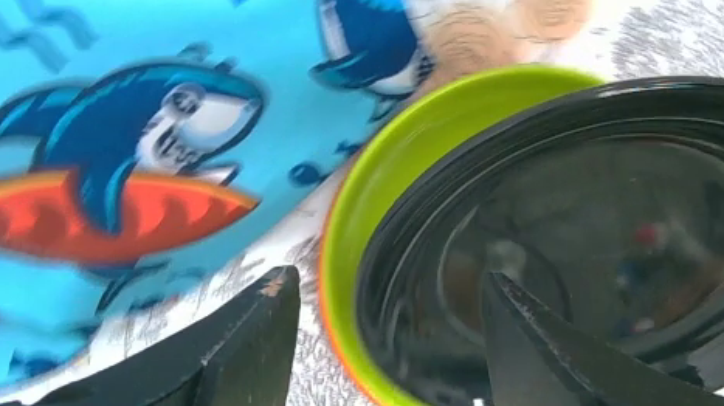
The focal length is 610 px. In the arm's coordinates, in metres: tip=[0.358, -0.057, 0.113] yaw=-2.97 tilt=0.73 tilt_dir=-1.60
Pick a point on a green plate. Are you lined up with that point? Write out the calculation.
Green plate: at (465, 107)
Spot straight below the gripper: (384, 275)
Gap right in the image ≈ 0.040 m
Gap up in the image ≈ 0.042 m
Image right, in the arm's axes = (cos(yaw), sin(yaw)) = (cos(-2.97), sin(-2.97)) = (-0.985, -0.171)
Image up, in the arm's axes = (-sin(yaw), cos(yaw)) = (0.171, -0.985)
Move = gap right · image right + gap up · image up = 0.040 · (-0.985, -0.171) + 0.042 · (0.171, -0.985) = (-0.032, -0.048) m
Target = tip + move = (0.358, -0.057) + (-0.032, -0.048) = (0.326, -0.105) m
Distance to move = √((-0.032)² + (-0.048)²) = 0.058 m
Lined up (within 0.02 m)? 0.058 ≥ 0.02, so no
